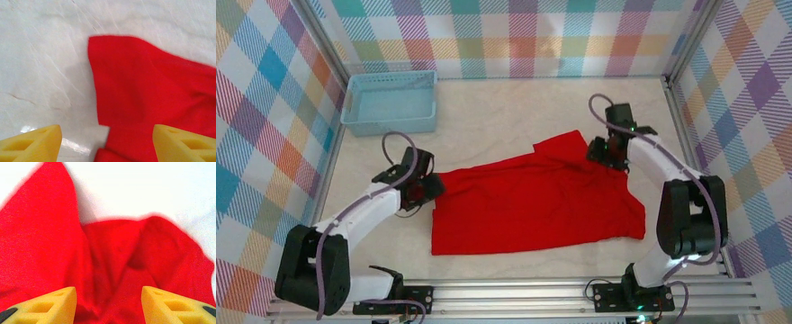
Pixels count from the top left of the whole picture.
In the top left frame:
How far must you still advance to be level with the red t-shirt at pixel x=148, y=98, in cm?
4.6
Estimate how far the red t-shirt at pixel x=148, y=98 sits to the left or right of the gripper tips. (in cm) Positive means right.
4.3
